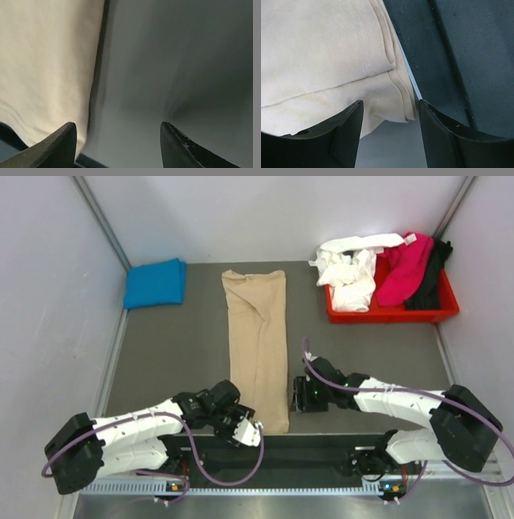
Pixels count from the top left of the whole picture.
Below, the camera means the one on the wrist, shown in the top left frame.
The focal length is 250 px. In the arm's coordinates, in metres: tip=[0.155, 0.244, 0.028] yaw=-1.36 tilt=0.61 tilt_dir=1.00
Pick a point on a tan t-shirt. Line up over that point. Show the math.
Tan t-shirt: pixel (15, 20)
Where the gripper would land: (132, 110)
Gap right in the picture: about -0.087 m
Gap up in the picture: about 0.051 m
Picture right, in the arm's axes = (cos(yaw), sin(yaw)) = (cos(-1.36), sin(-1.36)) = (0.209, -0.978)
Picture up, in the arm's axes = (-sin(yaw), cos(yaw)) = (0.978, 0.209)
Move = gap right * picture right + gap up * picture up = -0.087 * (0.209, -0.978) + 0.051 * (0.978, 0.209) = (0.032, 0.096) m
New position = tip + move = (0.155, 0.244) + (0.032, 0.096) = (0.187, 0.340) m
Length of the move = sqrt(0.032^2 + 0.096^2) = 0.101 m
Lined up before moving (within 0.02 m)? 0.101 >= 0.02, so no
